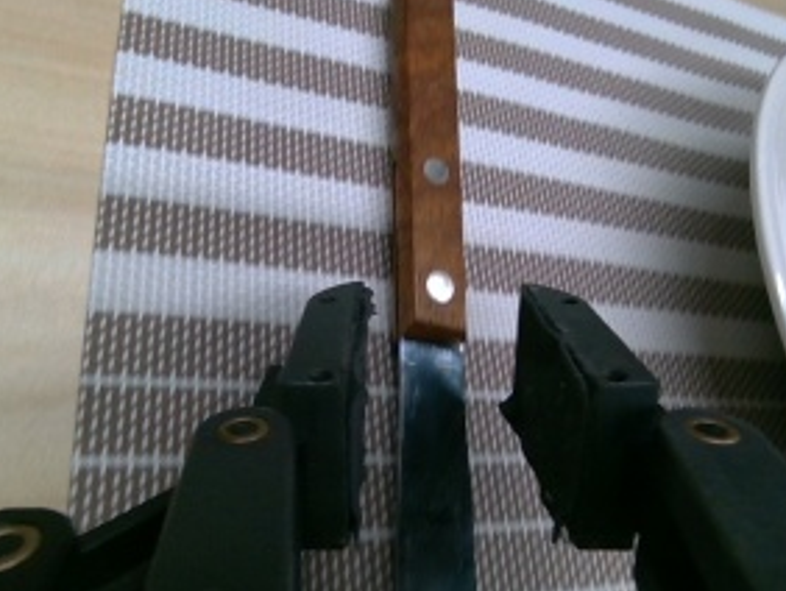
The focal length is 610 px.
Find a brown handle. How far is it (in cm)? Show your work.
Position in the image: (427, 193)
Edge pixels: (398, 158), (459, 156)
Size in pixels = sqrt((459 - 398)**2 + (158 - 156)**2) = 61 px
Physical size ~ 1.3 cm
Depth = focal length * physical size / size in pixels = 610 * 1.3 / 61 = 13.0 cm
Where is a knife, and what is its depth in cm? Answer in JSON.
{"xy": [436, 536], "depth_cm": 9.8}
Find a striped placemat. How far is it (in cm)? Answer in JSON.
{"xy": [617, 62], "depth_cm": 18.7}
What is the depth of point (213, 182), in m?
0.118
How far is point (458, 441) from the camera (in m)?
0.105
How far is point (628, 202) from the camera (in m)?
0.163
